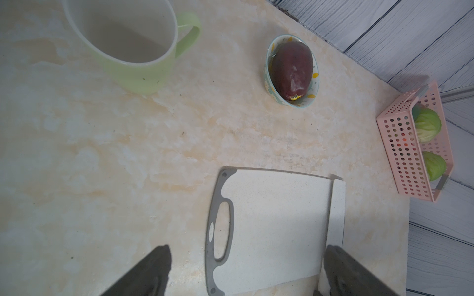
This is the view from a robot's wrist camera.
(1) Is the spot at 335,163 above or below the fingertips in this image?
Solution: Above
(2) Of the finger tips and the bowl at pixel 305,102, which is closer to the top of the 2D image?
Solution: The bowl at pixel 305,102
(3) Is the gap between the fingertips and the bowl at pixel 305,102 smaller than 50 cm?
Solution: Yes
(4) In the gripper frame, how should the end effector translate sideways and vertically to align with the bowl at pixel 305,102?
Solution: 12.0 cm to the right; 2.9 cm up
